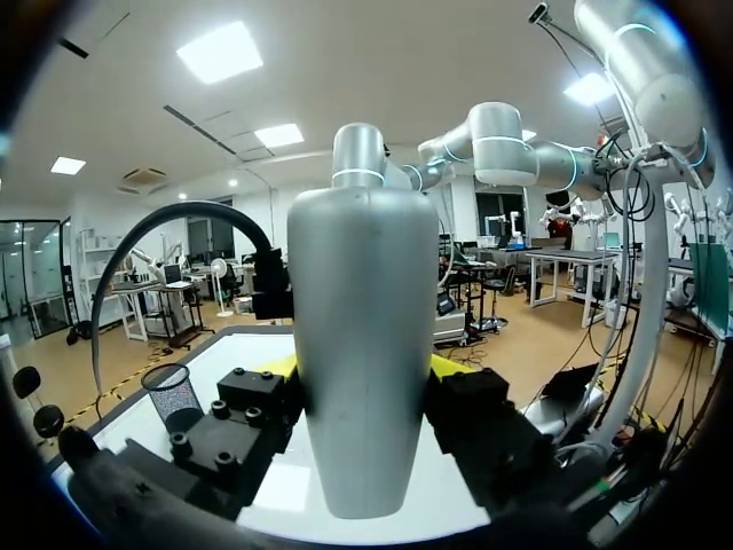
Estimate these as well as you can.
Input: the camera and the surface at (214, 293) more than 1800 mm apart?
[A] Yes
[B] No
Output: A
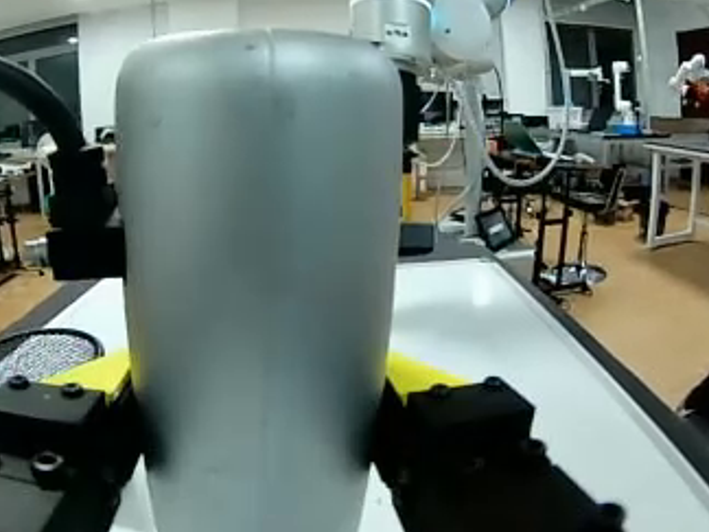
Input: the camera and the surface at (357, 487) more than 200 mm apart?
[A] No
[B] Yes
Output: A
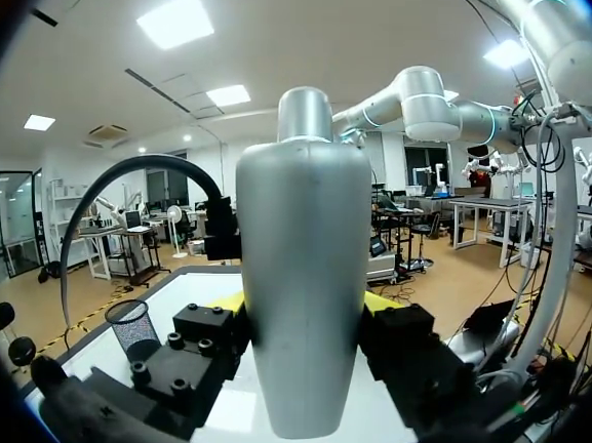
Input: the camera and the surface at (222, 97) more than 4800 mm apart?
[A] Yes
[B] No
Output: B
